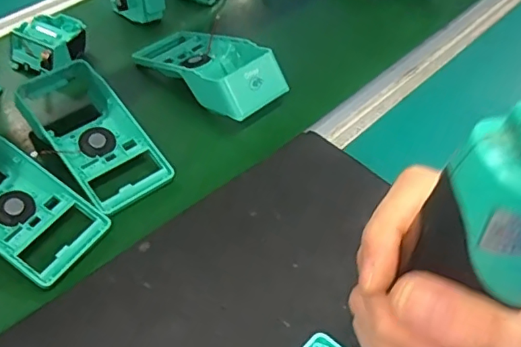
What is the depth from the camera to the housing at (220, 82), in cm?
58.4
